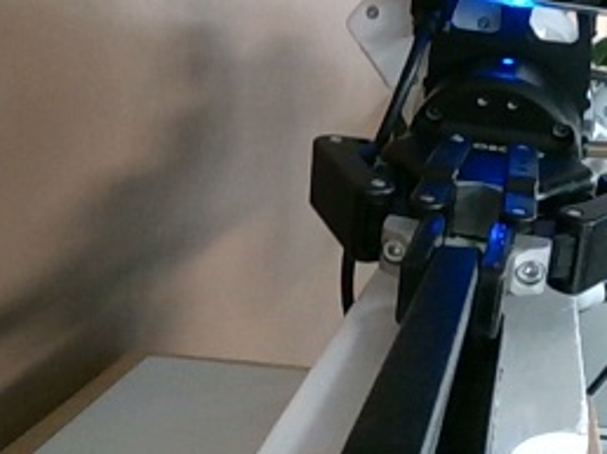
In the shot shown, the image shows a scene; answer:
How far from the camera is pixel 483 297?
9.53 inches

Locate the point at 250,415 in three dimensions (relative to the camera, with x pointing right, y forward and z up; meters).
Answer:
(-0.019, 0.366, -0.073)

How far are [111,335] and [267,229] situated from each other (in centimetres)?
23.6

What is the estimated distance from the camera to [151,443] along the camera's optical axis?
341 mm

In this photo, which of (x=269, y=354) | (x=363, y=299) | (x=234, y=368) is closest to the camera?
(x=363, y=299)

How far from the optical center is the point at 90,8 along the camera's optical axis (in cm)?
36.7

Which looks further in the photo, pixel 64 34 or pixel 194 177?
pixel 194 177

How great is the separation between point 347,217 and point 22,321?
0.125m

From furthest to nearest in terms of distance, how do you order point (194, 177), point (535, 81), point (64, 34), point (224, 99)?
point (224, 99) > point (194, 177) > point (64, 34) > point (535, 81)

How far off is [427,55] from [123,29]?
5.23 inches

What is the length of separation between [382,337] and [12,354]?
15.3cm

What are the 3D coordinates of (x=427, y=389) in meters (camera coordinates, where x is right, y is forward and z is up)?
(0.022, 0.161, -0.028)

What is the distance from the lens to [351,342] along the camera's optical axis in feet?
0.811

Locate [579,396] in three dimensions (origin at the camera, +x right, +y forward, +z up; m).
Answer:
(0.071, 0.230, -0.044)

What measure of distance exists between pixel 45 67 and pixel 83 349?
0.393 ft

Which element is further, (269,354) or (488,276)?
(269,354)

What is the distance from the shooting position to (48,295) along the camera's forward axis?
1.180 ft

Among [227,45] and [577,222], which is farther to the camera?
[227,45]

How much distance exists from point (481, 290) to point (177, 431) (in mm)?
154

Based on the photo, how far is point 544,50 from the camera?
335 millimetres

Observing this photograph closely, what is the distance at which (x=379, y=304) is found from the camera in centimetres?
26.6

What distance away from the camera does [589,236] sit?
281mm

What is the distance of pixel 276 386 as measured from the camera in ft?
1.286
